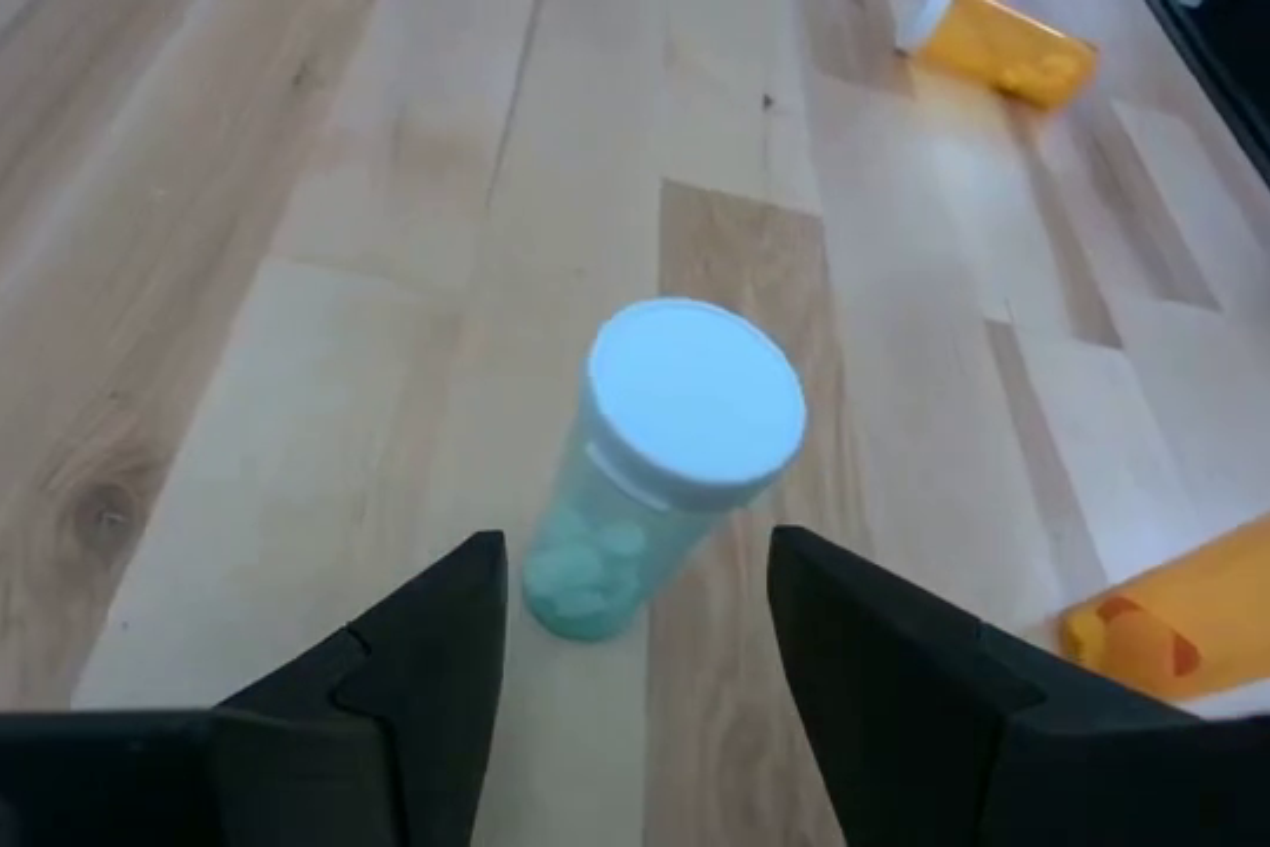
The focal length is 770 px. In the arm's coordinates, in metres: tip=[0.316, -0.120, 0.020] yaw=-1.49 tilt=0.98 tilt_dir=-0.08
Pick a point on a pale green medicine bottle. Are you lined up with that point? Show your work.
Pale green medicine bottle: at (666, 459)
Where the gripper would land if lowered vertically: (638, 563)
Error right in the image ≈ -0.007 m (measured in the arm's xy plane; from this camera angle, the point appears right of the landing spot)
Error up in the image ≈ -0.004 m
Image right, in the arm's axes = (cos(yaw), sin(yaw)) = (cos(-1.49), sin(-1.49)) = (0.081, -0.997)
Image up, in the arm's axes = (-sin(yaw), cos(yaw)) = (0.997, 0.081)
Move = error right × image right + error up × image up = -0.007 × (0.081, -0.997) + (-0.004) × (0.997, 0.081) = (-0.005, 0.007) m
Target = tip + move = (0.316, -0.120) + (-0.005, 0.007) = (0.311, -0.113) m
Distance to move = √((-0.005)² + 0.007²) = 0.009 m
Lined up (within 0.02 m)? 0.009 < 0.02, so yes
